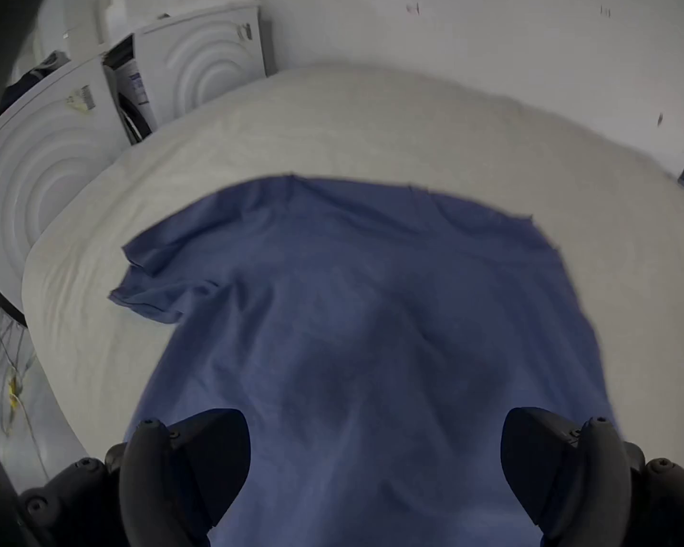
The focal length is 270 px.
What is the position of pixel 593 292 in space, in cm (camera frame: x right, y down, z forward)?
(20.2, 1.3, 15.4)

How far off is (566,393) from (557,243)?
0.128 m

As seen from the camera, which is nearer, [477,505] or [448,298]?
[477,505]

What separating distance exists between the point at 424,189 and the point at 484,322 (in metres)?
0.131

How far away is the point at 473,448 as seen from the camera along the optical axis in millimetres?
124

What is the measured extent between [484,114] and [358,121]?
0.183 metres

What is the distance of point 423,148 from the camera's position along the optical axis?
0.267 m

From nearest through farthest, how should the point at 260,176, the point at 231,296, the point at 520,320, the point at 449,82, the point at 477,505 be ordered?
the point at 477,505 → the point at 520,320 → the point at 231,296 → the point at 260,176 → the point at 449,82

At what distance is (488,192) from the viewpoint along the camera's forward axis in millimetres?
222

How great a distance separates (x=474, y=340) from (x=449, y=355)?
0.021m

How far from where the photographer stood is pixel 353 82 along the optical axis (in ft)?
1.362

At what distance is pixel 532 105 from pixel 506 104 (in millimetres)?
71

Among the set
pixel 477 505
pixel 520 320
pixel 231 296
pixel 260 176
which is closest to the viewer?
pixel 477 505

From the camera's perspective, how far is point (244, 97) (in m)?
0.455

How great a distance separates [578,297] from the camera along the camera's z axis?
15.3 centimetres

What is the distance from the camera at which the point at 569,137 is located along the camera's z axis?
0.896 feet

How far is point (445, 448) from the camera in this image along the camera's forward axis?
5.02 inches

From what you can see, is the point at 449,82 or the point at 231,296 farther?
the point at 449,82

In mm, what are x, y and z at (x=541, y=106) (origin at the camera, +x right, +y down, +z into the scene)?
(348, -313, 336)

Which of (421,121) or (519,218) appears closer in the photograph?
(519,218)

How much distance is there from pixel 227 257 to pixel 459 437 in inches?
8.84

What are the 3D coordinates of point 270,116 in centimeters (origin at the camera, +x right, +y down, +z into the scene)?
(-11.7, -24.3, 36.9)

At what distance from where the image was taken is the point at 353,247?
0.700 feet
